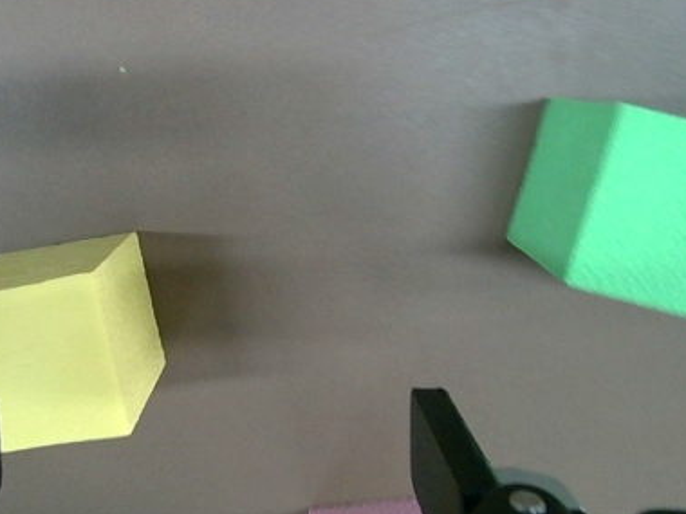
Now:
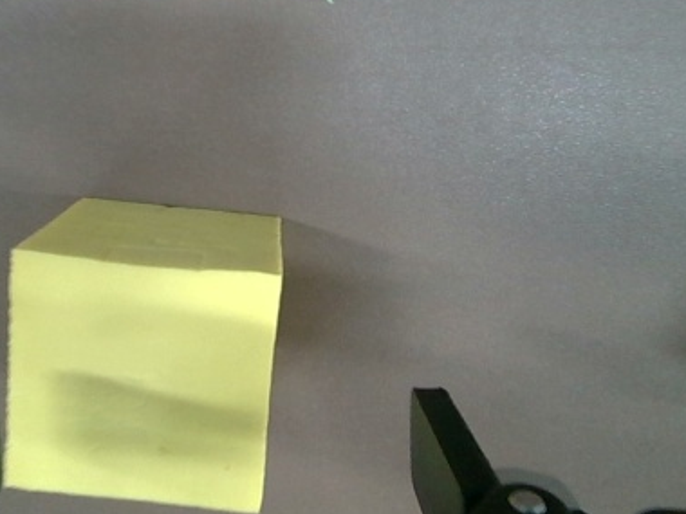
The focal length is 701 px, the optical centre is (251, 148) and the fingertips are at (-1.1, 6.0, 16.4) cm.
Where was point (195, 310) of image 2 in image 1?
[47, 311]
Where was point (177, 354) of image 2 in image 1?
[45, 342]
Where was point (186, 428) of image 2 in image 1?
[67, 390]
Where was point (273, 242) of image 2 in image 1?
[110, 250]
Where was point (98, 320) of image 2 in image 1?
out of view
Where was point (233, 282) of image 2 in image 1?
[66, 285]
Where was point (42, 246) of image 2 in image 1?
out of view
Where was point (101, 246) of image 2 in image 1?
out of view
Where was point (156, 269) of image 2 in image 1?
[15, 289]
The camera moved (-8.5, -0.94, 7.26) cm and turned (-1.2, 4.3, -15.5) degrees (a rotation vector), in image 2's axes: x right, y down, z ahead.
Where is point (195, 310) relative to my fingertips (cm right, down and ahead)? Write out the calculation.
Same point in image 1: (47, 311)
Lens distortion: small
With the camera's turn undone = (47, 311) rotated by (1.2, -4.3, 15.5) degrees = (-45, 231)
Disparity in x = -45 - 195 = -240 px
Pixels from centre = -45 - 251 = -296 px
Depth = (focal length * move right - pixels from centre * move ahead) / disparity = (701 * (-8.5) - (-296) * 7.26) / (-240) = (-5958.5 - (-2148.96)) / (-240) = -3809.54 / (-240) = 15.9 cm
Right of the camera = (x - centre x) * depth / focal length = (195 - 251) * 15.9 / 701 = -1.3 cm
Down from the camera = (y - centre y) * depth / focal length = (310 - 148) * 15.9 / 701 = 3.7 cm
From the fingertips = (right, down, depth) - fingertips = (-1.3, 3.7, 15.9) - (-1.1, 6.0, 16.4) = (-0.2, -2.3, -0.5) cm
Between the fingers? no
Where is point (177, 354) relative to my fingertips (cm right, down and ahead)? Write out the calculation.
Same point in image 1: (45, 342)
Lens distortion: small
With the camera's turn undone = (45, 342) rotated by (1.2, -4.3, 15.5) degrees = (-56, 261)
Disparity in x = -56 - 177 = -233 px
Pixels from centre = -56 - 251 = -307 px
Depth = (focal length * move right - pixels from centre * move ahead) / disparity = (701 * (-8.5) - (-307) * 7.26) / (-233) = (-5958.5 - (-2228.82)) / (-233) = -3729.68 / (-233) = 16.0 cm
Right of the camera = (x - centre x) * depth / focal length = (177 - 251) * 16.0 / 701 = -1.7 cm
Down from the camera = (y - centre y) * depth / focal length = (354 - 148) * 16.0 / 701 = 4.7 cm
From the fingertips = (right, down, depth) - fingertips = (-1.7, 4.7, 16.0) - (-1.1, 6.0, 16.4) = (-0.6, -1.3, -0.4) cm
Between the fingers? maybe
